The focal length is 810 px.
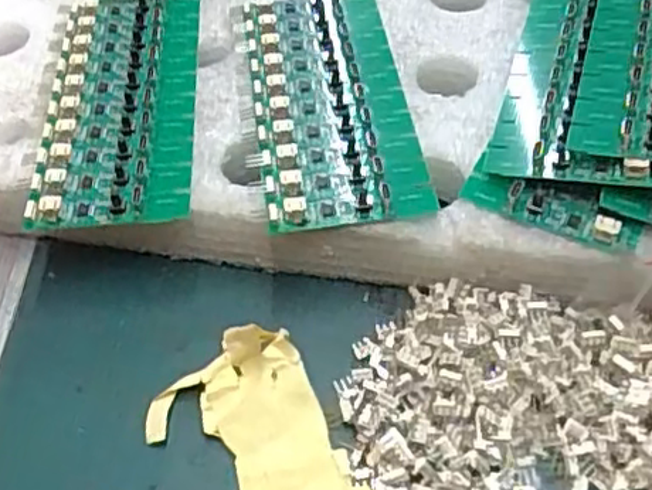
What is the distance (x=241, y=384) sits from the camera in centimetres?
28.5

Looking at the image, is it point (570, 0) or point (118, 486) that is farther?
point (570, 0)

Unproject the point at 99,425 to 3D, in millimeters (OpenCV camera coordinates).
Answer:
(-80, 64, 290)

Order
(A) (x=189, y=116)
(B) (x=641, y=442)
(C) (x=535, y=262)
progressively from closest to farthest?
1. (B) (x=641, y=442)
2. (C) (x=535, y=262)
3. (A) (x=189, y=116)

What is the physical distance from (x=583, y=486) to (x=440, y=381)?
0.053 metres

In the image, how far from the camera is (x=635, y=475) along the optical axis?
10.27 inches

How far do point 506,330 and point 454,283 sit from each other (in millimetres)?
26

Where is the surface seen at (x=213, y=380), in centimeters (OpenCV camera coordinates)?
(-4.0, 4.7, 28.9)

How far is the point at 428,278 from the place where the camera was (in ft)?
1.015

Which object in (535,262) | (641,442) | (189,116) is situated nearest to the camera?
(641,442)

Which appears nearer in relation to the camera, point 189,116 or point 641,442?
point 641,442

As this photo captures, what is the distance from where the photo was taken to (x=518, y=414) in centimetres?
27.4

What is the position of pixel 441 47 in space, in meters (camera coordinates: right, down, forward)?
(0.051, -0.088, 0.361)

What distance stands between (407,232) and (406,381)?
52 mm

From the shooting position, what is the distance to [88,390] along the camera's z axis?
30.1 cm

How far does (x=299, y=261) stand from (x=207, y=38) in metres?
0.125

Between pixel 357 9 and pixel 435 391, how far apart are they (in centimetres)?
19.0

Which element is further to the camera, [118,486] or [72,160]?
[72,160]

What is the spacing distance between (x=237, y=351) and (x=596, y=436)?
120 millimetres

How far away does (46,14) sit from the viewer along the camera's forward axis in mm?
381

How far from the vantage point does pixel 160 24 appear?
1.203 ft

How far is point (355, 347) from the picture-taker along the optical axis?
11.90 inches

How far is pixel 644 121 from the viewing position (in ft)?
0.935
